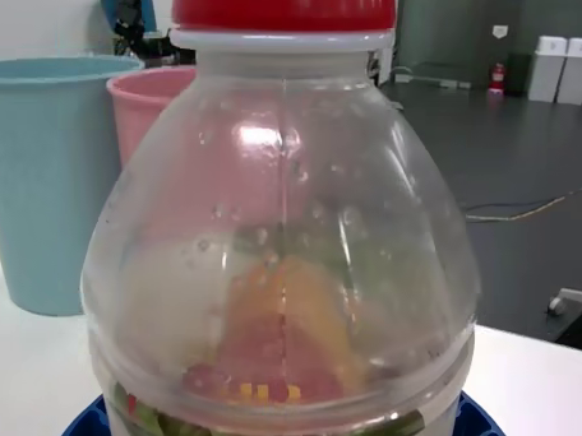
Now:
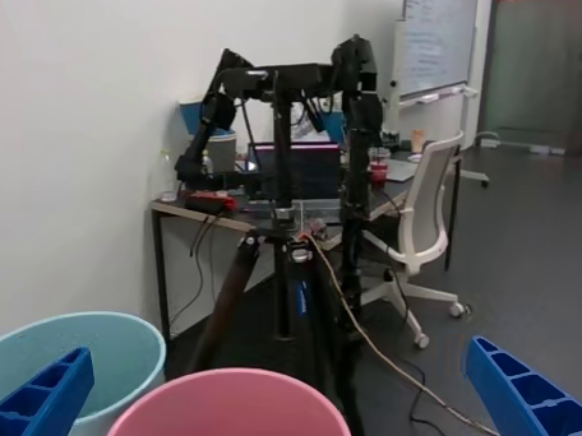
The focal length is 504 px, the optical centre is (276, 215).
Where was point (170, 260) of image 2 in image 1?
hidden
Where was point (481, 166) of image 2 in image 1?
[397, 97]
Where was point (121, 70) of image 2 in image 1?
out of view
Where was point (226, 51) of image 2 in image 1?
out of view
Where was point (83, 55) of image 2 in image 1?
out of view
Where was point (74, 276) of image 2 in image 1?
out of view
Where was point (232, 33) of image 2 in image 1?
out of view
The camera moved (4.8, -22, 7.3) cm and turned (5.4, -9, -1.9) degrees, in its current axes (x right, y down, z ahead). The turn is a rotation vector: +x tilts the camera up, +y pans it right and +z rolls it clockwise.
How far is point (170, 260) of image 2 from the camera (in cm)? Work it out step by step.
Match in image 1: hidden, so can't triangulate
Depth ≈ 213.9 cm
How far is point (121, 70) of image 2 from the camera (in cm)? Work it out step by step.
Match in image 1: out of view, so can't triangulate
Depth ≈ 176.1 cm
